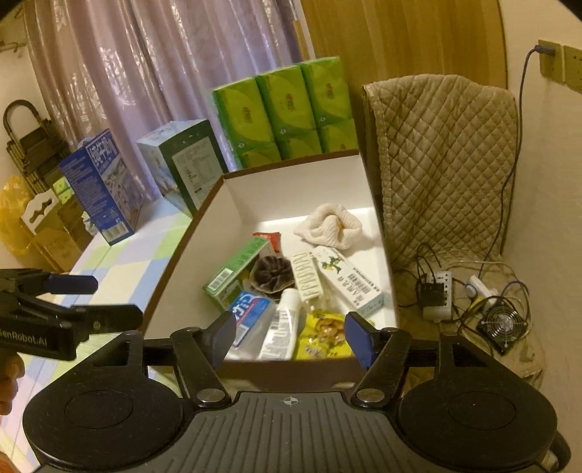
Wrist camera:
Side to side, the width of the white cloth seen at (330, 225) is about 3 inches.
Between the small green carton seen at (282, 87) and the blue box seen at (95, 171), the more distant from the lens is the blue box.
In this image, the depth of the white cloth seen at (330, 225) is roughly 15 inches.
